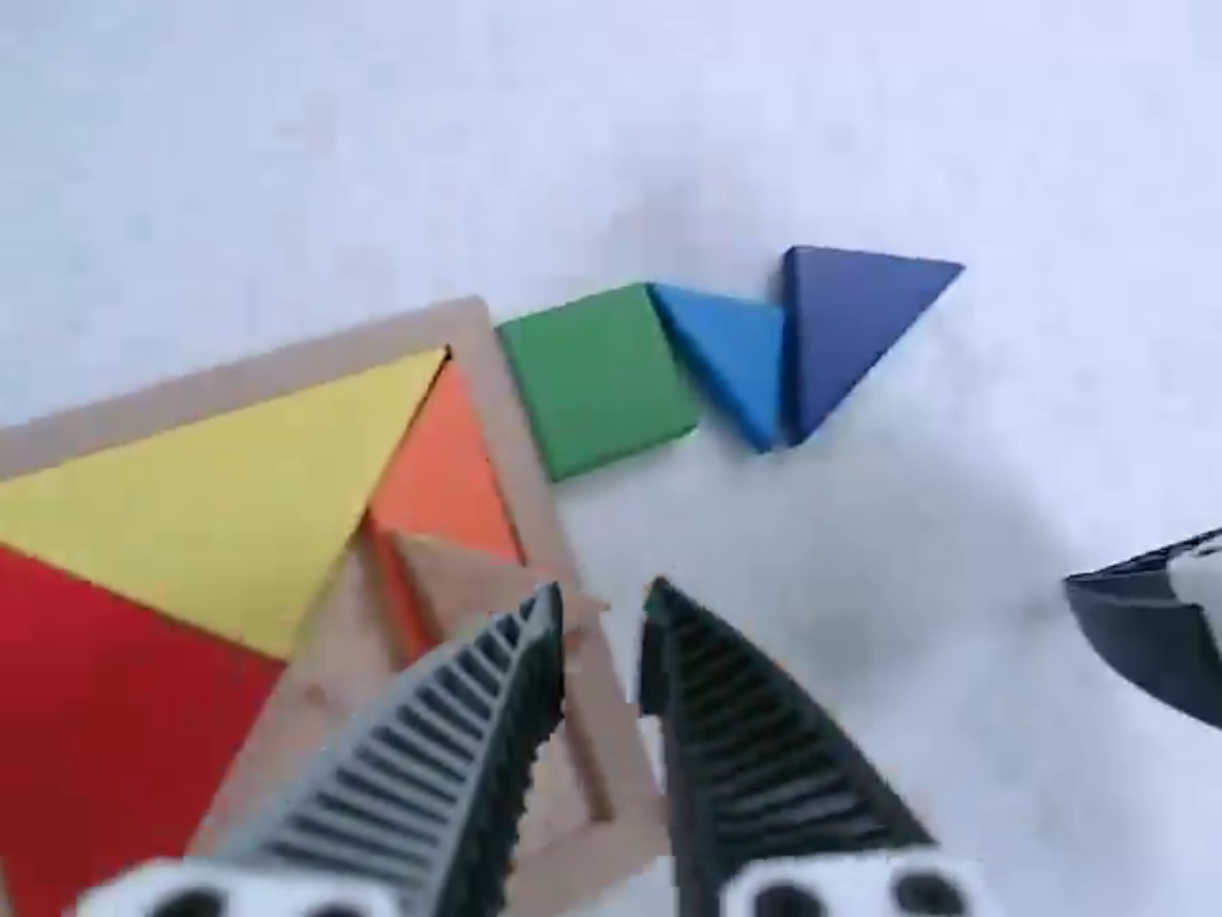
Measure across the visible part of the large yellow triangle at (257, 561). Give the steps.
True size ≈ 4.6 cm
Edges: (213, 416), (286, 655)
Size in pixels = √((286 - 213)² + (655 - 416)²) = 250 px
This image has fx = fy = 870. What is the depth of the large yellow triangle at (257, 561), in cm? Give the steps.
Depth = focal length · true size / size in pixels = 870 · 4.6 / 250 = 16.0 cm
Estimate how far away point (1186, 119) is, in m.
0.219
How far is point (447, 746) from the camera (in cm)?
9.7
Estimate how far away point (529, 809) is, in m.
0.168
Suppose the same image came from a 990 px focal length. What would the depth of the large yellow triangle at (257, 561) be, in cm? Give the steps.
Depth = focal length · true size / size in pixels = 990 · 4.6 / 250 = 18.2 cm
